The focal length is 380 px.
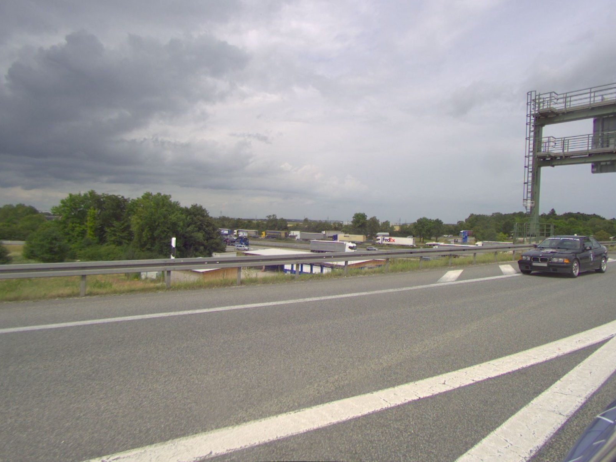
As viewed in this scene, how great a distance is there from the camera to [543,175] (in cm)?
2765

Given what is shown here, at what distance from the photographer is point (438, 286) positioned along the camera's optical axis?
10.1 meters

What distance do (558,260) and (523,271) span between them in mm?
1260

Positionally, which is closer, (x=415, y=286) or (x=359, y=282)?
(x=415, y=286)

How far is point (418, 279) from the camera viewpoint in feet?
37.9

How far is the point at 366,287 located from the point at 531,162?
2268cm

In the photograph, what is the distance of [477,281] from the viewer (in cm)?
1115

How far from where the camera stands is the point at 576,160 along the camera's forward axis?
25680 millimetres

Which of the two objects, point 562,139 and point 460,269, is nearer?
point 460,269

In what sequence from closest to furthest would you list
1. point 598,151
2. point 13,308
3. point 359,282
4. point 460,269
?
point 13,308
point 359,282
point 460,269
point 598,151

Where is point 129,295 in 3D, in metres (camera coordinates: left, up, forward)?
(4.10, -1.44, 8.76)

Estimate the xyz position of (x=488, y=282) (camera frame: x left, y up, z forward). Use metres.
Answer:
(-5.14, -1.39, 10.97)

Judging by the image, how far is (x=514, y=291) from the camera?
9.39 m

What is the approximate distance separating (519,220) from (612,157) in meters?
6.38

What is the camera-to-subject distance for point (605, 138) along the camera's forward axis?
2533cm

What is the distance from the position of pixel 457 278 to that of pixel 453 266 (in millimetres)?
4488

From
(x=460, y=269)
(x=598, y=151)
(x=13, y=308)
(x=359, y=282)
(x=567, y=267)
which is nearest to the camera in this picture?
(x=13, y=308)

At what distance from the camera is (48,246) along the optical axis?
76050 mm

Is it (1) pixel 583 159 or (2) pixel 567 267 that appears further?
(1) pixel 583 159

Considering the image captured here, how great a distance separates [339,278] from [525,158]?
70.5 feet

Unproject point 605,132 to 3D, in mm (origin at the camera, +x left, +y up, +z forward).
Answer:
(-19374, 6190, 25149)

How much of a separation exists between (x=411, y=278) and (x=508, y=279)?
2.91 m

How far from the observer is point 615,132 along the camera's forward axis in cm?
2498
